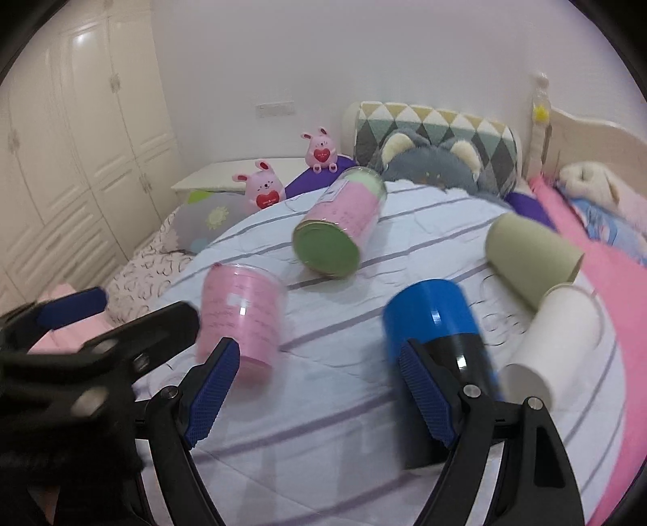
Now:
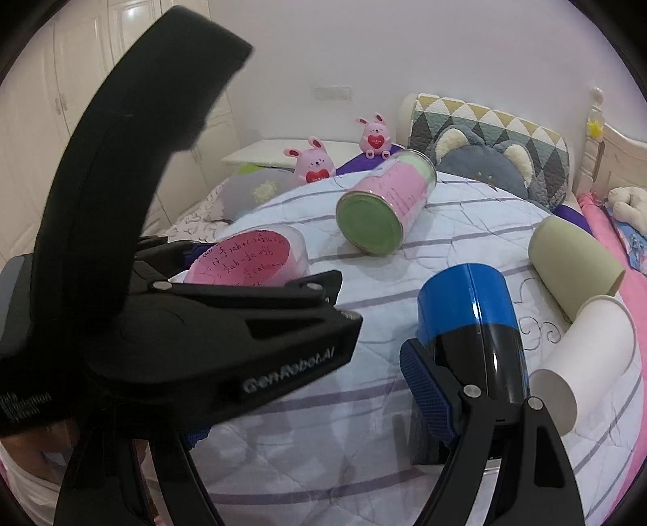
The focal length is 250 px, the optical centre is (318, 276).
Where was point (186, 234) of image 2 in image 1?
[144, 269]
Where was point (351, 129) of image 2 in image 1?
[295, 144]
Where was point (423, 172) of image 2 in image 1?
[372, 188]
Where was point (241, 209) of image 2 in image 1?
[195, 238]
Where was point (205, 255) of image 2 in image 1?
moved
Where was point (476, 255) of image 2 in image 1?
[434, 262]
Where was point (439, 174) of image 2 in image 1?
[388, 185]
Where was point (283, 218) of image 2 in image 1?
[241, 250]
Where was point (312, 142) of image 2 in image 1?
[259, 164]
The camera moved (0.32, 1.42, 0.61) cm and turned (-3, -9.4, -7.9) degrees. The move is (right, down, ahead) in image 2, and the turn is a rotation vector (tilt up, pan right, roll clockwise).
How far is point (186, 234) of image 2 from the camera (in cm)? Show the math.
In image 1: (144, 269)
Lens distortion: too large to triangulate
Depth by eye ≈ 113.7 cm
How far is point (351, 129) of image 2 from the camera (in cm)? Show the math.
In image 1: (295, 144)
Lens distortion: too large to triangulate
Depth by eye ≈ 120.3 cm
